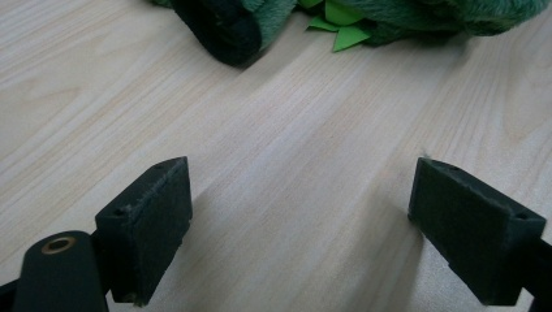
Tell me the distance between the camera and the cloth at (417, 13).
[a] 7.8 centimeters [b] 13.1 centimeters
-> b
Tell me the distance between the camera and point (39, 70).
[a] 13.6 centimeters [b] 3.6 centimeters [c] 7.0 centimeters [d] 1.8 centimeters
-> a
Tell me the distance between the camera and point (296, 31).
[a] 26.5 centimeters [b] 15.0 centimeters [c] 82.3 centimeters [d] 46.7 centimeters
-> b
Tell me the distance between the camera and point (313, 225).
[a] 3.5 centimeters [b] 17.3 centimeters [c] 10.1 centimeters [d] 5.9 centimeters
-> c
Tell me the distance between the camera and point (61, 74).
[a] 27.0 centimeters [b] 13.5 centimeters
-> b
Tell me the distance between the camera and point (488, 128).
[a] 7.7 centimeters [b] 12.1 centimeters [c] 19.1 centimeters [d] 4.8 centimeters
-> b
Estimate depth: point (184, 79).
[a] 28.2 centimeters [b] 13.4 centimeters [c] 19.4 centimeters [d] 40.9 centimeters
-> b
